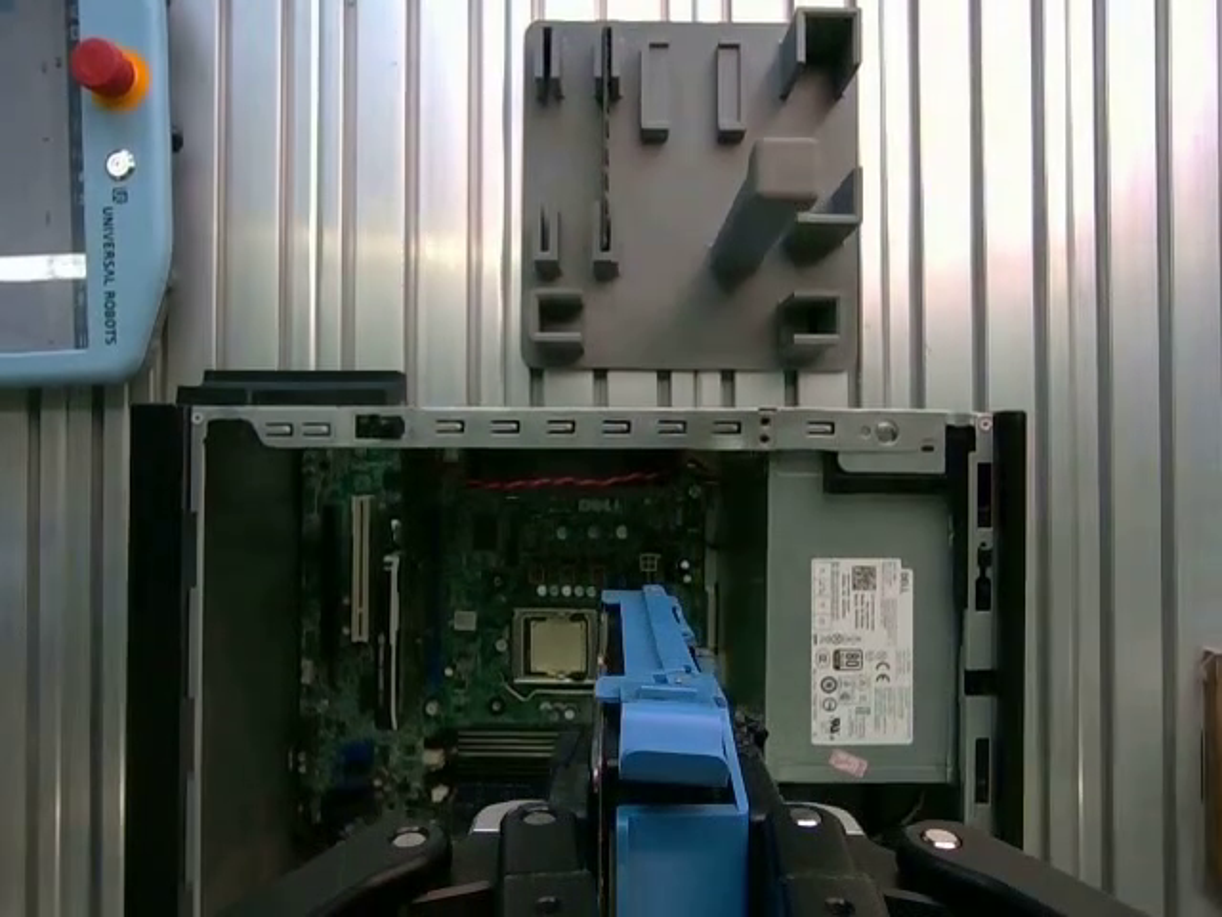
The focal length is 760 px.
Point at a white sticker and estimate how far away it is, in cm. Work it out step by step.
Position in the image: (860, 597)
Edges: (862, 560), (862, 744)
Size in the image = 744 - 560 = 184 px
Physical size ≈ 7.6 cm
Distance = focal length × physical size / size in the image = 760 × 7.6 / 184 = 31.4 cm
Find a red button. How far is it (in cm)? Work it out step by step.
Position in the image: (100, 65)
Edges: (90, 88), (117, 47)
Size in the image = √((117 - 90)² + (88 - 47)²) = 49 px
Physical size ≈ 2.7 cm
Distance = focal length × physical size / size in the image = 760 × 2.7 / 49 = 41.9 cm
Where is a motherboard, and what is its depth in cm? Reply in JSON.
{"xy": [455, 574], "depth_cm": 45.3}
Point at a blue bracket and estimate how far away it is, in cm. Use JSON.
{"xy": [680, 854], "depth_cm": 11.8}
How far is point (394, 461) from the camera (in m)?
0.453
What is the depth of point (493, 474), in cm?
31.3
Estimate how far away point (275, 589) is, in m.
0.415
